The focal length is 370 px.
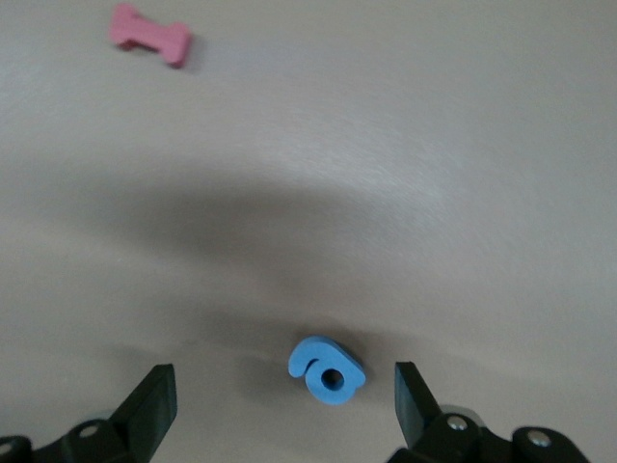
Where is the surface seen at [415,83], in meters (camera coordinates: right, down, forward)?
(0.047, -0.068, 0.168)

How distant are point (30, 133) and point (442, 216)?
0.19m

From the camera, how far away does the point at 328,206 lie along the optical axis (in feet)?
0.56

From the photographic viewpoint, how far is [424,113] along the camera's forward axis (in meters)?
0.17

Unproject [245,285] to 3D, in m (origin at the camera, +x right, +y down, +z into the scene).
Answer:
(-0.031, 0.024, 0.175)

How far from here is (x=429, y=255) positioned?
0.574 ft

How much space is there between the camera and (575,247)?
17.6 cm

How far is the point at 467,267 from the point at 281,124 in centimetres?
10.9

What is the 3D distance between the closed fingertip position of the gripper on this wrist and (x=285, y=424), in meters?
0.04

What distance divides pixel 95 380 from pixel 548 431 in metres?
0.18

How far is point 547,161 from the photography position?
172 millimetres

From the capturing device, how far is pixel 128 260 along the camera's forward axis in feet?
0.56

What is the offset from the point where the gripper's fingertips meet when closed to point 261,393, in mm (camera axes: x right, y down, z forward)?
(-13, 17, 16)

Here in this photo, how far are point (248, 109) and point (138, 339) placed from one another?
0.12 meters

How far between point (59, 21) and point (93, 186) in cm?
7.2

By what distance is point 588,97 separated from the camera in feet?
0.55

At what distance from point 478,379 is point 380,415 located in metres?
0.05

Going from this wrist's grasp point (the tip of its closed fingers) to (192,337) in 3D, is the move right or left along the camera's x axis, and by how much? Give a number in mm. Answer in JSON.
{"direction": "left", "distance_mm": 45}

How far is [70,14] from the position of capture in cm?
16.1

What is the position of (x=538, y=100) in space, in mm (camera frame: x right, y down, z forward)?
(104, -60, 169)

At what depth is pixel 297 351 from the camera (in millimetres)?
171

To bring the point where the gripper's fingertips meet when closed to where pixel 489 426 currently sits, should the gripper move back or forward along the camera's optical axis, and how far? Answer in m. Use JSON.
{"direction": "forward", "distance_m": 0.020}
